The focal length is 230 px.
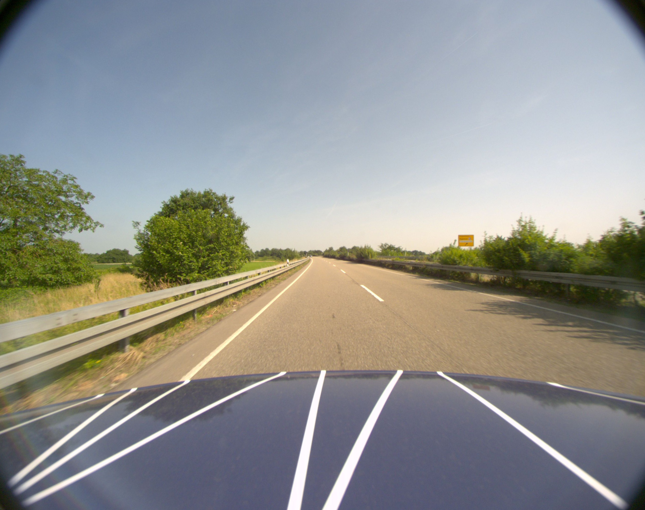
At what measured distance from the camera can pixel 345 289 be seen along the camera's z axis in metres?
10.6

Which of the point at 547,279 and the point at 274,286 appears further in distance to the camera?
the point at 274,286

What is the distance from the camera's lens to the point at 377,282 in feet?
42.2

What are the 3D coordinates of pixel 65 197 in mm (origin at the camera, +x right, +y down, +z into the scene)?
(-27971, -6467, 24501)

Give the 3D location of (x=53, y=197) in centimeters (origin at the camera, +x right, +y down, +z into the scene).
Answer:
(-2388, -531, 2003)

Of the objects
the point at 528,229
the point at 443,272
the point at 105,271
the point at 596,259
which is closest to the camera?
the point at 596,259

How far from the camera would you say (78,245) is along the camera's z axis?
21.6m

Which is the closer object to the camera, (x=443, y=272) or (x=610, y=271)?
(x=610, y=271)

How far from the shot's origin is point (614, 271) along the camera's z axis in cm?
541

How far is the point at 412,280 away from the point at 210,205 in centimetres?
3736

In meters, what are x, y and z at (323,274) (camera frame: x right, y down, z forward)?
(-0.05, 1.45, 19.99)

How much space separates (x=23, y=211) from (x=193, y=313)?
28.5 metres

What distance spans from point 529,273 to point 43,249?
122 feet

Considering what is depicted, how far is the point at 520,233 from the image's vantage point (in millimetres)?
8766

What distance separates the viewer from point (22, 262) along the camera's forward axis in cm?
2167

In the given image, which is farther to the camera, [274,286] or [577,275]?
[274,286]

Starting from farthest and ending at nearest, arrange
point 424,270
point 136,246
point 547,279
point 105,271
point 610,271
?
point 105,271, point 424,270, point 136,246, point 547,279, point 610,271

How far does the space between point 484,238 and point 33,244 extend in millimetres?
38210

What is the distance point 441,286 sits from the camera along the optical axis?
10700 mm

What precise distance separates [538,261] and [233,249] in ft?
41.6

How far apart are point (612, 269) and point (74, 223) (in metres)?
35.9

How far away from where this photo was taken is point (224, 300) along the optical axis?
669 cm

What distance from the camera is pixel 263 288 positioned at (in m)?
11.6
